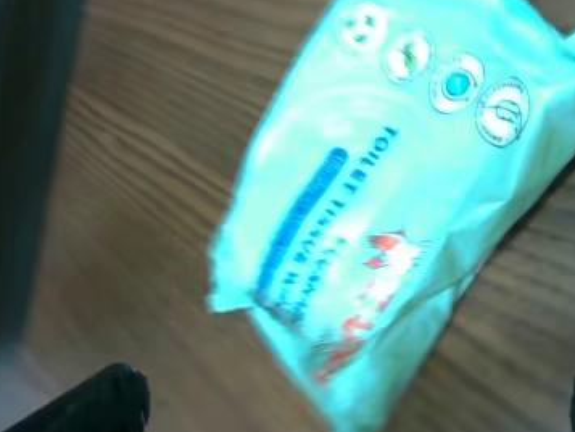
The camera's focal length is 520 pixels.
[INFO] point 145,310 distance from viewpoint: 252 millimeters
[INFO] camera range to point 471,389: 133 millimeters
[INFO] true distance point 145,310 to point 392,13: 183 millimeters
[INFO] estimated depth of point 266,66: 194 millimeters
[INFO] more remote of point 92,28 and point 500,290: point 92,28
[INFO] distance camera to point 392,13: 119 millimeters
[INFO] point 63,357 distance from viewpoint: 316 millimeters
